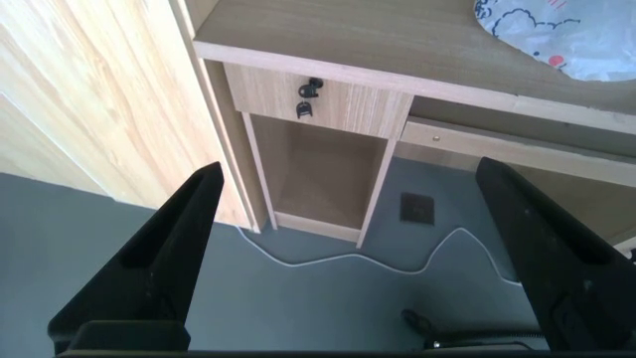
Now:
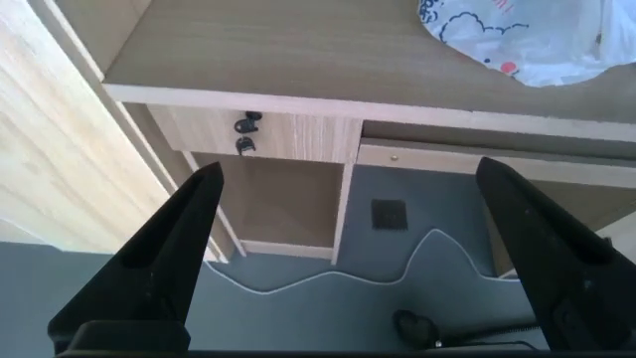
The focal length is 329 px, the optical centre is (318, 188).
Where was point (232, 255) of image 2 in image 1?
[264, 226]
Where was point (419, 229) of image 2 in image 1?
[445, 226]
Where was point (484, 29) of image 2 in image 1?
[536, 24]
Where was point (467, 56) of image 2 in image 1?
[517, 49]
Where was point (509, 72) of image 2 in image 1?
[556, 65]
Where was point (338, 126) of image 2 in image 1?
[390, 100]
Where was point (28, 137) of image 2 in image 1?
[118, 85]
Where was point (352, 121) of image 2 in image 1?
[403, 96]
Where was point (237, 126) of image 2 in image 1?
[300, 91]
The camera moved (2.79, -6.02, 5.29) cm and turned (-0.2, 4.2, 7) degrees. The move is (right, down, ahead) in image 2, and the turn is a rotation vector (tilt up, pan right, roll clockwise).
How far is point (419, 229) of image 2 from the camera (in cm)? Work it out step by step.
Match in image 1: (445, 226)
Lens distortion: small
Corrected for the turn = (445, 226) rotated by (0.2, -4.2, -7) degrees = (422, 210)
Parallax in y = 210 − 229 = -19 px
Pixels from centre = 210 − 188 = 22 px
Depth = (focal length × move down − pixels from centre × move ahead) / parallax = (329 × (-6.02) − 22 × 5.29) / (-19) = (-1980.58 − 116.38) / (-19) = -2096.96 / (-19) = 110.4 cm
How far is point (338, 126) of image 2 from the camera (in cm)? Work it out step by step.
Match in image 1: (390, 100)
Lens distortion: small
Corrected for the turn = (390, 100) rotated by (0.2, -4.2, -7) degrees = (354, 93)
Parallax in y = 93 − 126 = -33 px
Pixels from centre = 93 − 188 = -95 px
Depth = (focal length × move down − pixels from centre × move ahead) / parallax = (329 × (-6.02) − (-95) × 5.29) / (-33) = (-1980.58 − (-502.55)) / (-33) = -1478.03 / (-33) = 44.8 cm
